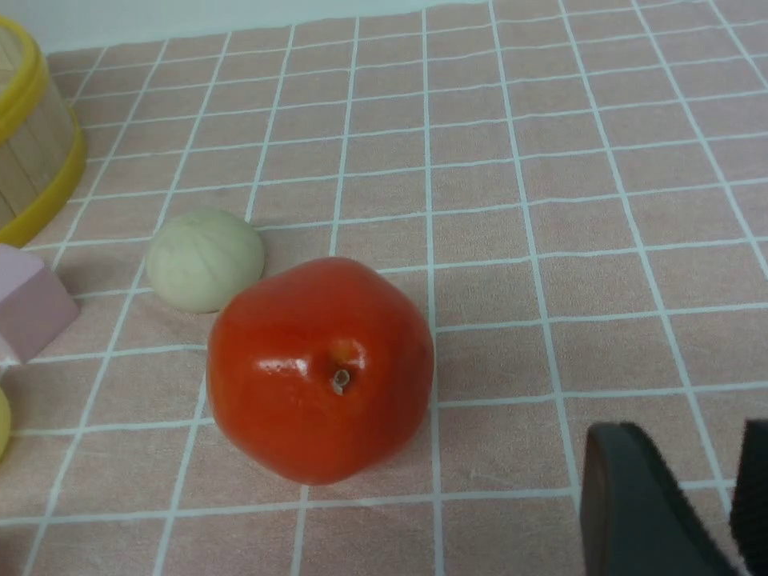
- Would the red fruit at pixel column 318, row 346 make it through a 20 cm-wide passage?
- yes
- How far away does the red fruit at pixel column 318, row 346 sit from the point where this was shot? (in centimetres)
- 22.7 cm.
